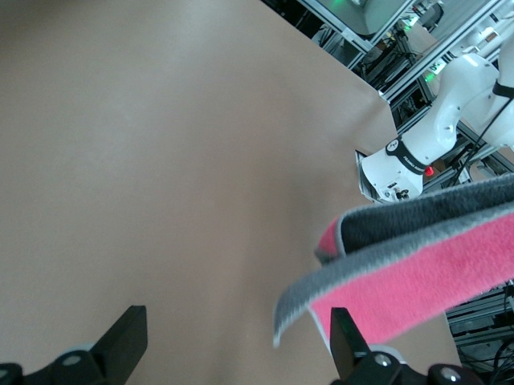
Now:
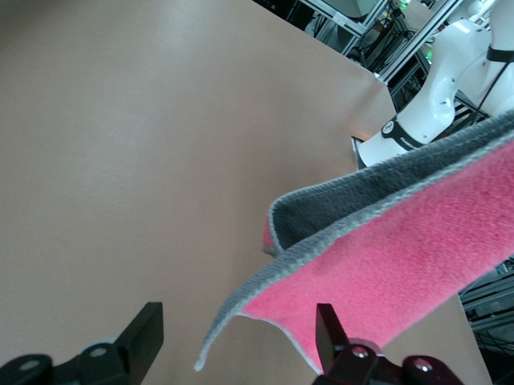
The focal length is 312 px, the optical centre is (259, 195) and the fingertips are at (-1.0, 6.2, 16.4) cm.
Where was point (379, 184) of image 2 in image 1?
[442, 205]
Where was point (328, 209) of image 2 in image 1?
[392, 223]
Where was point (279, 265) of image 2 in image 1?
[351, 268]
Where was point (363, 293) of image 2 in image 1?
[405, 300]
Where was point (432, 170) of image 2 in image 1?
[493, 198]
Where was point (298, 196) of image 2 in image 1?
[366, 210]
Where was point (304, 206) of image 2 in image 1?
[369, 219]
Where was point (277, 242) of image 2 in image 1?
[343, 249]
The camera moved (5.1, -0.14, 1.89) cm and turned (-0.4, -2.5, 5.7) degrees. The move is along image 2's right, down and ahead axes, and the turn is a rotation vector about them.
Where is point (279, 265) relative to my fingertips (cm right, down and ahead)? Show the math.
Same point in image 1: (351, 268)
Lens distortion: small
Without the rotation = (351, 268) rotated by (0.4, 2.5, -5.7) degrees = (373, 256)
Shift in x = 373 - 279 = 94 px
Pixels from centre = 373 - 259 = 114 px
Depth = (focal length * move right - pixels from centre * move ahead) / shift = (312 * 5.1 - 114 * 1.89) / 94 = (1591.2 - 215.46) / 94 = 1375.74 / 94 = 14.6 cm
Right of the camera = (x - centre x) * depth / focal length = (279 - 259) * 14.6 / 312 = 0.9 cm
Down from the camera = (y - centre y) * depth / focal length = (265 - 195) * 14.6 / 312 = 3.3 cm
From the fingertips = (right, down, depth) - fingertips = (0.9, 3.3, 14.6) - (-1.0, 6.2, 16.4) = (1.9, -2.9, -1.8) cm
Would the fingertips close on that exact spot? no
